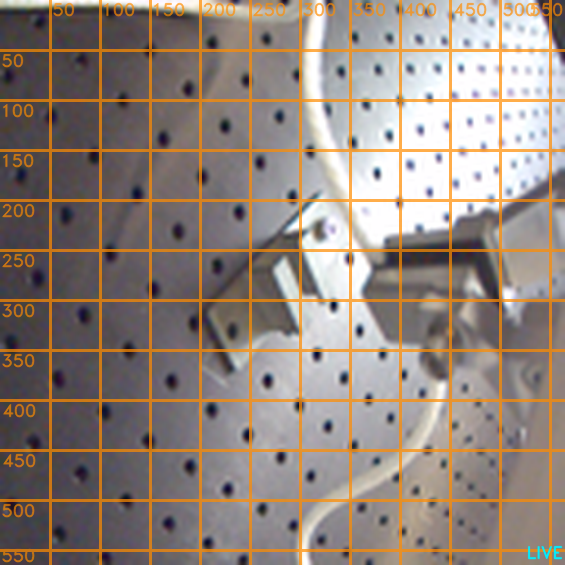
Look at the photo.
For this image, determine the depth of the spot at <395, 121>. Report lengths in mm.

306

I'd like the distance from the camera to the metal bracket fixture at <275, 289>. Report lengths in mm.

224

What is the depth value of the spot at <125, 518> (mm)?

203

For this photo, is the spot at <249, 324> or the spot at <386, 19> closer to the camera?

spot at <249, 324>

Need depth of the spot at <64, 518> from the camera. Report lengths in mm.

186

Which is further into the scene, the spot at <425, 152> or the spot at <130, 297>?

spot at <425, 152>

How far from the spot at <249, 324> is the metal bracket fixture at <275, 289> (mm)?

24

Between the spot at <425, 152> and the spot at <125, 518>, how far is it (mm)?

268

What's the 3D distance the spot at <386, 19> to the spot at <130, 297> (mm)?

225

